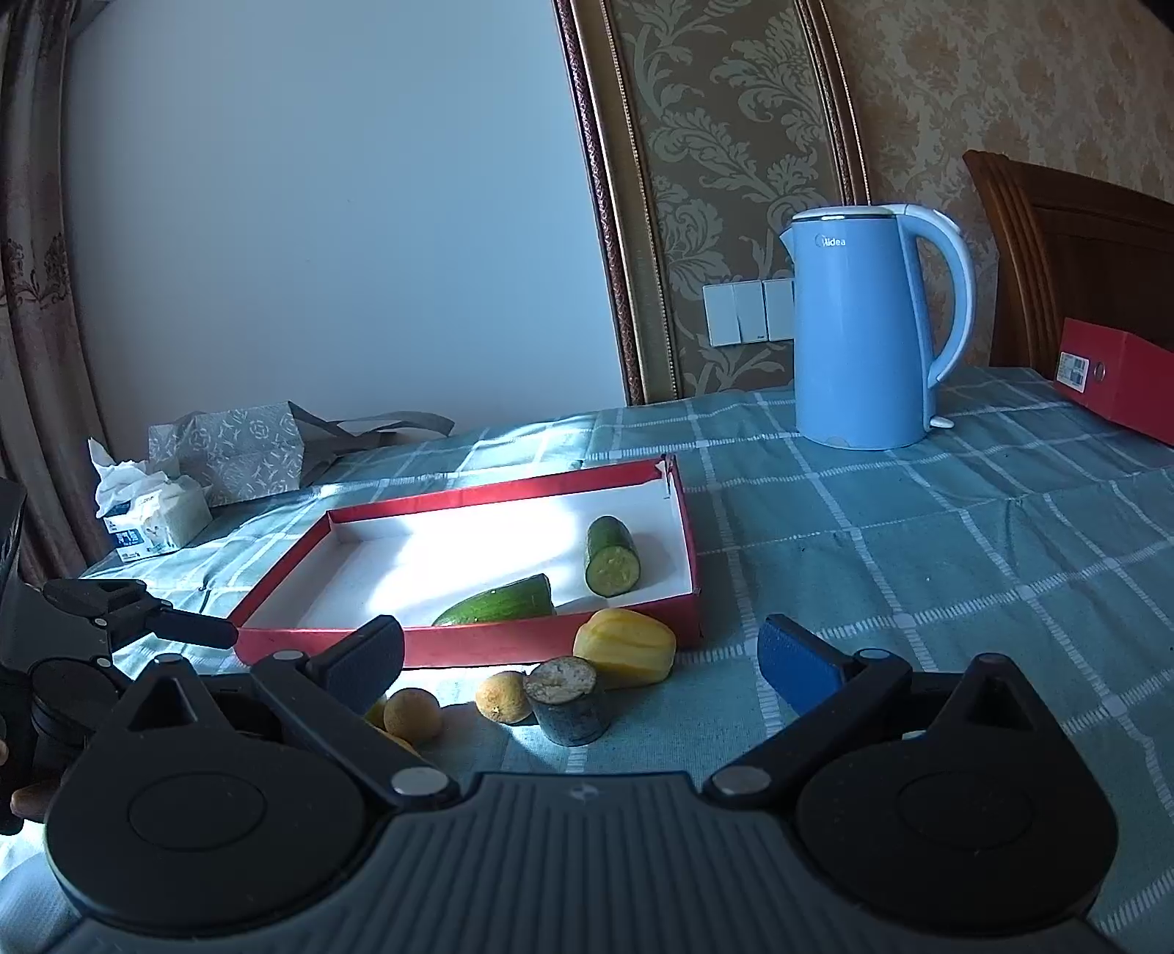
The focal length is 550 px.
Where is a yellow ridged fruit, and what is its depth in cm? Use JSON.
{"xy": [629, 647], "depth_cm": 25.1}
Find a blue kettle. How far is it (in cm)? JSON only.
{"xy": [870, 369], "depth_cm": 45.5}
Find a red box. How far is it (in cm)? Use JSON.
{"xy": [323, 588], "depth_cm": 40.8}
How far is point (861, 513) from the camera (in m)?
0.376
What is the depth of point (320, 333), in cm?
87.2
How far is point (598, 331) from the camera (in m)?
0.817
